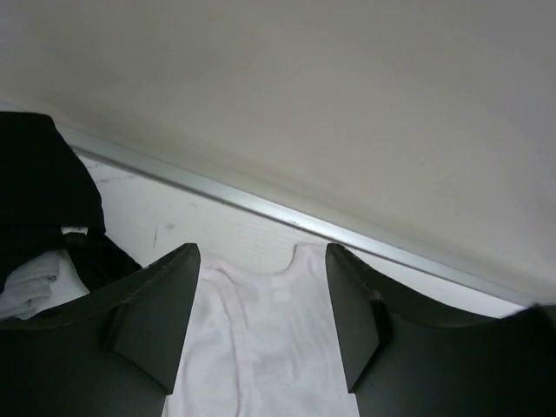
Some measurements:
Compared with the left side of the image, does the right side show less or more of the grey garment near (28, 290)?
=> less
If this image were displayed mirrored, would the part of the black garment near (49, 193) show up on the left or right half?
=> right
